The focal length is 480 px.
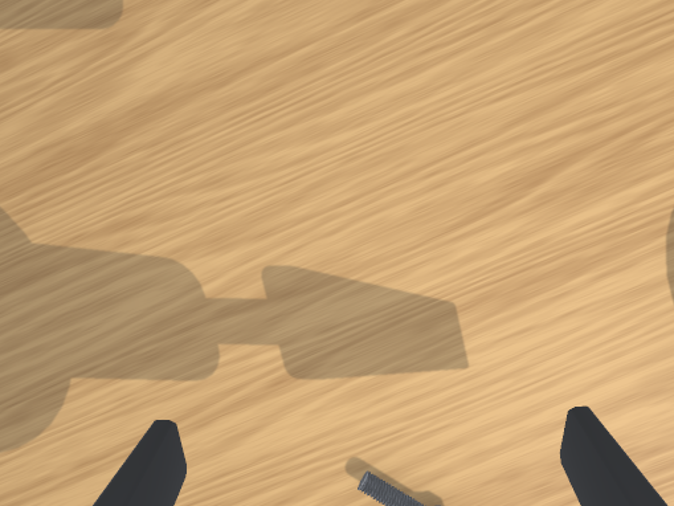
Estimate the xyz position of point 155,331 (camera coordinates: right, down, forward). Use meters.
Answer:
(-0.054, 0.024, 0.147)

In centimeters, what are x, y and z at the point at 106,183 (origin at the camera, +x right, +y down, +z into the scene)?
(-6.8, -2.0, 15.1)

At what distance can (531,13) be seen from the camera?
0.13 m

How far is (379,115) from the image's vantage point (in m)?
0.14

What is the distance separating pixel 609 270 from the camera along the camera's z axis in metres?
0.13

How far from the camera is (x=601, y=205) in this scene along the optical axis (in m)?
0.13

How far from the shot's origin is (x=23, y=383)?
15.3cm

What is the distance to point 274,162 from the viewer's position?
0.14 m

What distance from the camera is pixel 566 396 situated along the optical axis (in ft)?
0.42

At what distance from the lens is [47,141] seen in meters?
0.15

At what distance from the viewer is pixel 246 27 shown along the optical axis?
0.15 m

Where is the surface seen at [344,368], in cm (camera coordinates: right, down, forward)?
(0.3, 3.4, 13.8)
